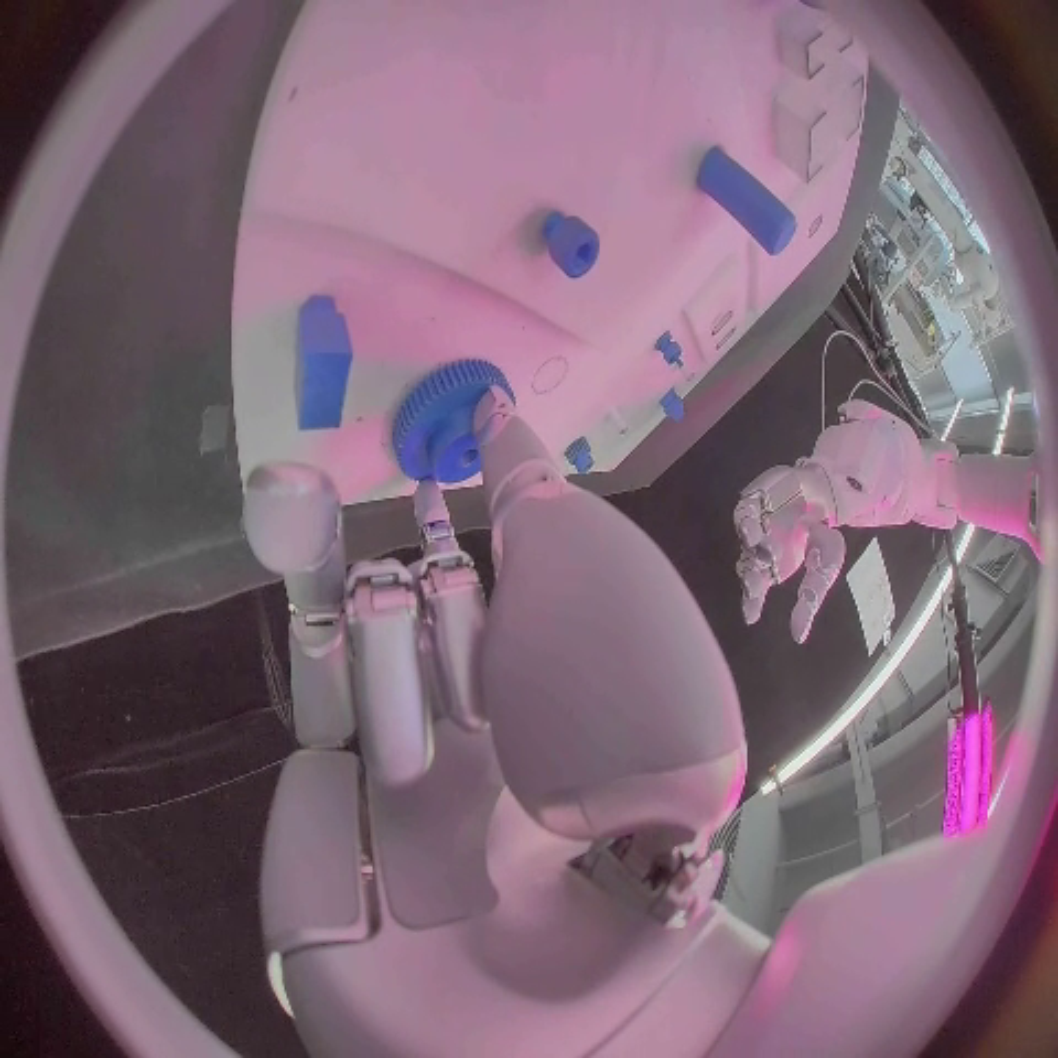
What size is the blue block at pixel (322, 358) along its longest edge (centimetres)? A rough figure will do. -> about 3 cm
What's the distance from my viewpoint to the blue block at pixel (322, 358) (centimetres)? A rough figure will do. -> about 6 cm
